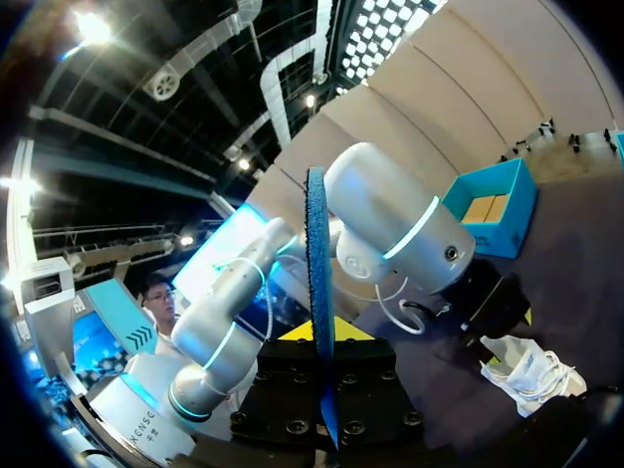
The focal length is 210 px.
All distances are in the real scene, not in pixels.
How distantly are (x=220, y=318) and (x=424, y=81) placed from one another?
2.62 meters

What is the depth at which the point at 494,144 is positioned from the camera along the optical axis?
63.50 inches

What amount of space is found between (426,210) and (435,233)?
26 mm

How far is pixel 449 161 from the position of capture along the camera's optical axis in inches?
76.95

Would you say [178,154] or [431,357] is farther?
[178,154]

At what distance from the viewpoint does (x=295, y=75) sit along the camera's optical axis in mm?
4748

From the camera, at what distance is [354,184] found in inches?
8.22

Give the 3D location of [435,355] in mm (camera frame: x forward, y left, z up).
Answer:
(423, -328, -330)

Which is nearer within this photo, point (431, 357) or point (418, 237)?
point (418, 237)

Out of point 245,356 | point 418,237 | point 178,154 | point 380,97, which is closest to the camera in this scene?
point 418,237

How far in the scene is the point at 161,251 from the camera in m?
5.28

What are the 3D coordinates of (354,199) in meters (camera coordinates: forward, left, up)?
(0.211, -0.044, 0.036)

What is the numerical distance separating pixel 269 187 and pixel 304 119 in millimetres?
5214

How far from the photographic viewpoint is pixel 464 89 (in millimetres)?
1428

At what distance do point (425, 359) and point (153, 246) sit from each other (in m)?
6.82

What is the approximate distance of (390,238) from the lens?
0.679ft

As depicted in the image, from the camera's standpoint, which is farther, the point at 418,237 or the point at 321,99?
the point at 321,99

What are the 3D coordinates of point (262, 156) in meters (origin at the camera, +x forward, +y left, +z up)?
(6.861, 1.764, 2.692)

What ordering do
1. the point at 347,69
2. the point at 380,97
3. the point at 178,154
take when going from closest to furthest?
the point at 380,97
the point at 178,154
the point at 347,69

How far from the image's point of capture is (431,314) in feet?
1.76

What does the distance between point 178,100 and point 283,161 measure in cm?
329.1

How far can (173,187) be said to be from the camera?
432.3 centimetres

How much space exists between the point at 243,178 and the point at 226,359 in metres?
7.25
